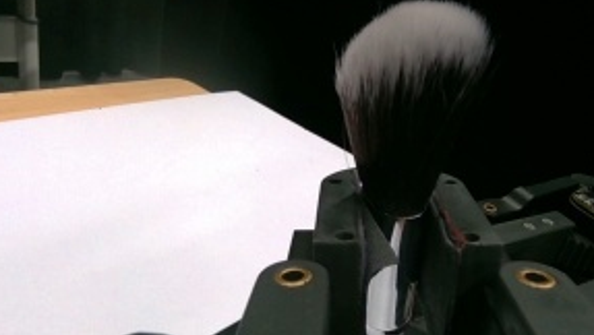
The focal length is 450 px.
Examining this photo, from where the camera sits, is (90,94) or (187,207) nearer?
(187,207)

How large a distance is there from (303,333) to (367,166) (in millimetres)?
36

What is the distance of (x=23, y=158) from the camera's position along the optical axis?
1.224 feet

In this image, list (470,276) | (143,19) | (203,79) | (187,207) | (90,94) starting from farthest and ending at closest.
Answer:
(143,19) → (203,79) → (90,94) → (187,207) → (470,276)

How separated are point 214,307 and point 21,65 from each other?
5.450ft

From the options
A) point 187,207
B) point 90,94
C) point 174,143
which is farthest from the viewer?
point 90,94

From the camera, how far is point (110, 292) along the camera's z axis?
0.901 ft

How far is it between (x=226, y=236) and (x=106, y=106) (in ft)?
0.890

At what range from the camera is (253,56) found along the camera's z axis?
1601mm

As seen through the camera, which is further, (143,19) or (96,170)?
(143,19)

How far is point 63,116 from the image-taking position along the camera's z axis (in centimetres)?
44.5

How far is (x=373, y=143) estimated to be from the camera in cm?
8.1

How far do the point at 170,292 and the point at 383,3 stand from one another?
1.131m

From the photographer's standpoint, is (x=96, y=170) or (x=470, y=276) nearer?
(x=470, y=276)

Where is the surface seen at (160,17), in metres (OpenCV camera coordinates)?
(-0.414, -0.460, 1.449)

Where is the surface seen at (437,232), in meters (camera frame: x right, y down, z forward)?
(0.026, 0.012, 0.081)

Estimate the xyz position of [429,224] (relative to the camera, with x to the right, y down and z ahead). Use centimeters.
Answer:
(2.6, 1.1, 8.6)

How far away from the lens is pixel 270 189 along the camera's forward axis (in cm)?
42.4

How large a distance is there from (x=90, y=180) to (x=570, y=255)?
1.105 ft

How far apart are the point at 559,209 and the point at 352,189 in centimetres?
12.1

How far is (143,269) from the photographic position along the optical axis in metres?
0.298

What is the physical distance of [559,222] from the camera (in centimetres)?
15.6

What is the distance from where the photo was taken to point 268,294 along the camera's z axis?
0.220 feet
